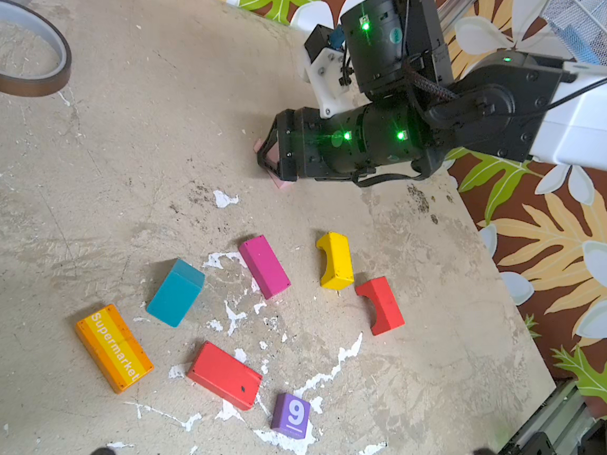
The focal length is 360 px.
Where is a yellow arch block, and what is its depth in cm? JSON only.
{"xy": [339, 276], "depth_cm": 40.4}
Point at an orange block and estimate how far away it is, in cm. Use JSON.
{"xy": [102, 331], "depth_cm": 26.4}
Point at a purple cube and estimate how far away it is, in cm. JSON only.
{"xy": [290, 424], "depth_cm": 31.9}
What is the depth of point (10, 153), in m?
0.29
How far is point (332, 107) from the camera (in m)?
0.38
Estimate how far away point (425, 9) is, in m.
0.26
